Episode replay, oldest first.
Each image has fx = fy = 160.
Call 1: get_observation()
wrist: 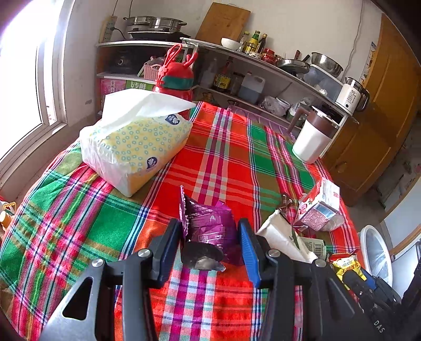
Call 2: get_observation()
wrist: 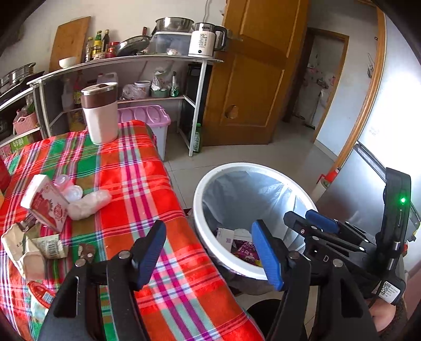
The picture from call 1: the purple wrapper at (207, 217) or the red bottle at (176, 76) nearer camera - The purple wrapper.
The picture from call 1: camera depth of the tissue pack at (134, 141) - 16.2cm.
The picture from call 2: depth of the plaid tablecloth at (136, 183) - 24.8cm.
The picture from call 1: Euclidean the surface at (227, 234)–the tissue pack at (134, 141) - 13.5cm.
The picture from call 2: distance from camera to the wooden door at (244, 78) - 103.9cm.
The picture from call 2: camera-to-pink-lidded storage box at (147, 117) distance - 89.7cm.
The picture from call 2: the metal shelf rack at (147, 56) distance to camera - 62.2cm.
